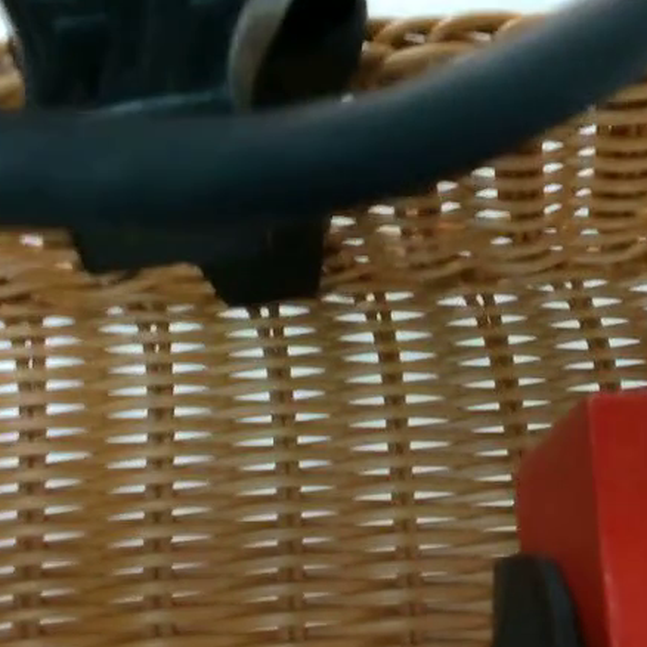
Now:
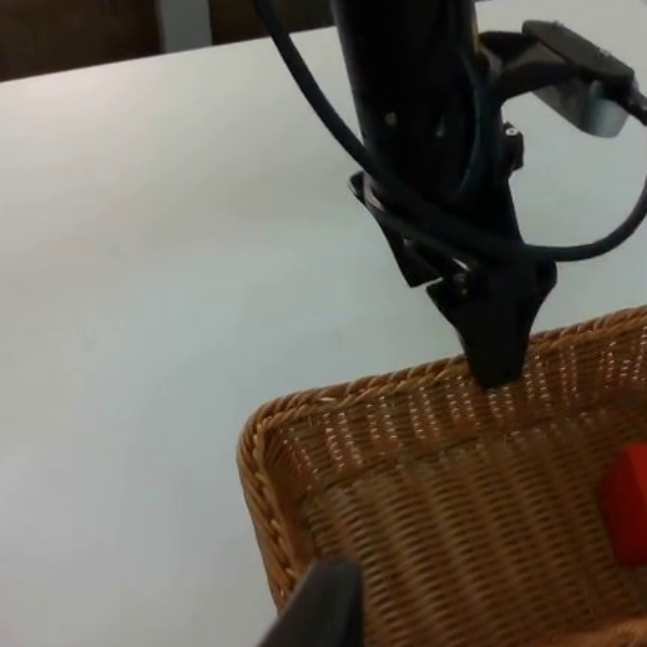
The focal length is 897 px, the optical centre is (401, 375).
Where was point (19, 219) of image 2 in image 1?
out of view
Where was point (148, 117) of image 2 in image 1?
out of view
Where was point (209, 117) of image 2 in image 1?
out of view
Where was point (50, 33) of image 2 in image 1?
out of view
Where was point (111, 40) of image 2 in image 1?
out of view
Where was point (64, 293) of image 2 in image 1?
out of view
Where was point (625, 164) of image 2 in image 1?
out of view
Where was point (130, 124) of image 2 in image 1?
out of view
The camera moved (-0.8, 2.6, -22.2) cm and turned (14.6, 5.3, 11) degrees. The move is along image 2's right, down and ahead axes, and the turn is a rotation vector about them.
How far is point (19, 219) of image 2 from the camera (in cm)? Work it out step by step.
Match in image 1: out of view, so can't triangulate
Depth ≈ 62.2 cm
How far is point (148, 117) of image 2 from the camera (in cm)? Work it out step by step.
Match in image 1: out of view, so can't triangulate
Depth ≈ 69.6 cm
